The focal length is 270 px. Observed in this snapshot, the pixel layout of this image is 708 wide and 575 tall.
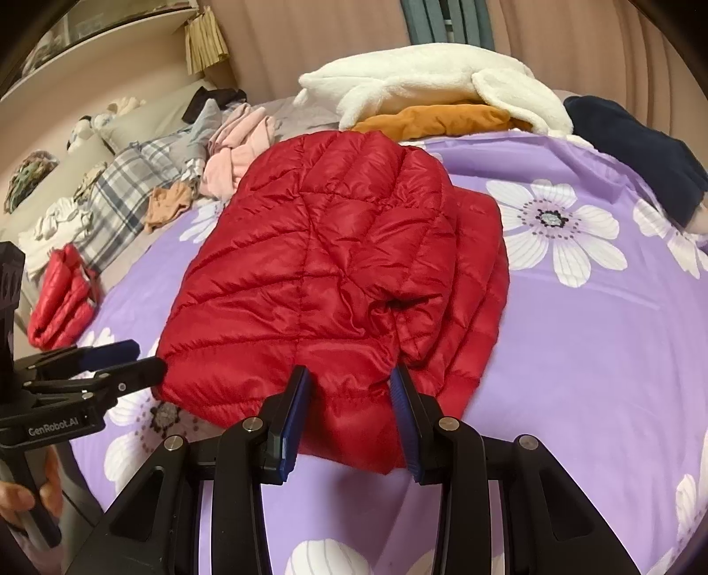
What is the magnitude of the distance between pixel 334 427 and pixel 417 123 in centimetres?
47.0

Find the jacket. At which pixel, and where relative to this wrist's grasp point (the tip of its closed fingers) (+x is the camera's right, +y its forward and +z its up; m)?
(332, 266), offset (-0.012, 0.015, 0.056)

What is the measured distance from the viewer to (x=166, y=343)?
5.73 inches

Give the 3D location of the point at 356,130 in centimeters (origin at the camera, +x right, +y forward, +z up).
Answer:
(0.6, 41.5, 30.6)

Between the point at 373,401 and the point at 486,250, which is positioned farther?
the point at 486,250

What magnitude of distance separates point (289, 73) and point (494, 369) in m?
1.550

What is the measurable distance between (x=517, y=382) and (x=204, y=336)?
21.6 centimetres

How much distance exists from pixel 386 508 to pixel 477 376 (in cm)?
10.3

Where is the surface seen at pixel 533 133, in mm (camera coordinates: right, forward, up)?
(295, 309, 279)

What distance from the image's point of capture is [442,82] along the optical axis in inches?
13.58

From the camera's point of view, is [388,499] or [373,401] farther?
[388,499]

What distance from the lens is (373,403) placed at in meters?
0.120

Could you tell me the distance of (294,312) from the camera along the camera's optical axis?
141mm

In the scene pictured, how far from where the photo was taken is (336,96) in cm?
42.5

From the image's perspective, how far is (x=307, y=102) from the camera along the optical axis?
0.494m

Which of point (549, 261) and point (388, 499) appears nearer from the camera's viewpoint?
point (388, 499)

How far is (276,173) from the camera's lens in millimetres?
194

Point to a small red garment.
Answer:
[62,297]

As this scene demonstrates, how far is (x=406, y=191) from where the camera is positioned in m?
0.159
